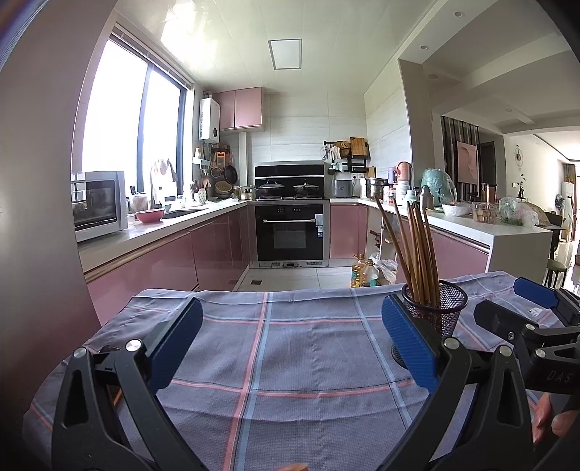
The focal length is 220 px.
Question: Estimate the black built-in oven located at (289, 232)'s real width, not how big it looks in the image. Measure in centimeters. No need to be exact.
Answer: 78 cm

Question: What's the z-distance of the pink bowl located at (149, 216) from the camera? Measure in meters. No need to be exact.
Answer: 0.99 m

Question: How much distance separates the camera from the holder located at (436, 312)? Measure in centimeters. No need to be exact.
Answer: 19 cm

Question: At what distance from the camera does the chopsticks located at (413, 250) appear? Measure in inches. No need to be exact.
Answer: 11 in

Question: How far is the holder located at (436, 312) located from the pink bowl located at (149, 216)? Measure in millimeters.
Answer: 1206 mm

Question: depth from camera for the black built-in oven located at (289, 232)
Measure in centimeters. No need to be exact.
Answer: 252 cm

